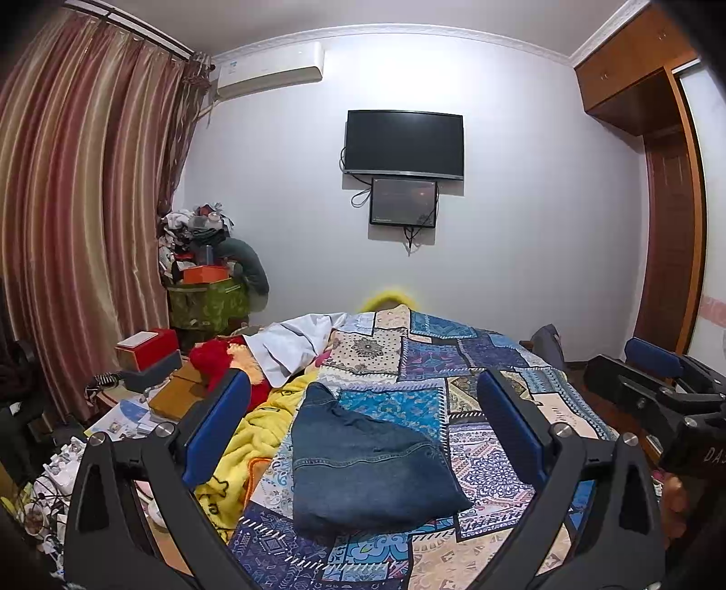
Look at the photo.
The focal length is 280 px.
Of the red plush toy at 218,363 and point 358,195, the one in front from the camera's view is the red plush toy at 218,363.
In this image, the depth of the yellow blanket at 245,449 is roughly 0.39 meters.
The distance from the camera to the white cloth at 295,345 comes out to 0.89 meters.
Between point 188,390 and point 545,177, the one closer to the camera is point 188,390.
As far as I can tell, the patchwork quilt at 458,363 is 0.77 meters from the camera.
